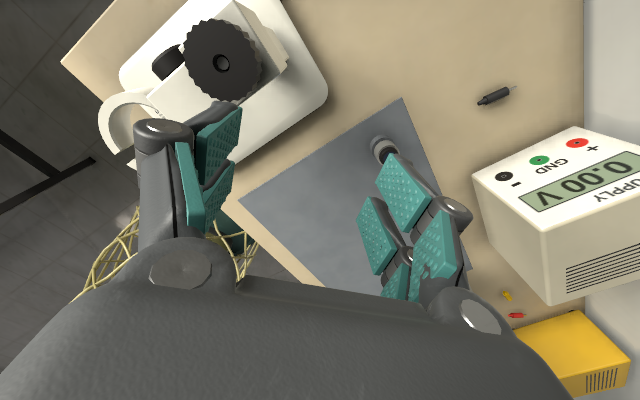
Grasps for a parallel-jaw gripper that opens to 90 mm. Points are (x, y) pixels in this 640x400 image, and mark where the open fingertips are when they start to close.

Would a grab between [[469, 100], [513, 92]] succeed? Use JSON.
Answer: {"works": false, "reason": "slips"}

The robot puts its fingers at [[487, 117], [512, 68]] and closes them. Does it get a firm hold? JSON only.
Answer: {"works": true}

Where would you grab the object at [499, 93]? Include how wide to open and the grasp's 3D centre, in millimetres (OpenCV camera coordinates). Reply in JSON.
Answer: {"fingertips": [[492, 82], [497, 104]], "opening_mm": 35, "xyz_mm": [249, -151, 339]}

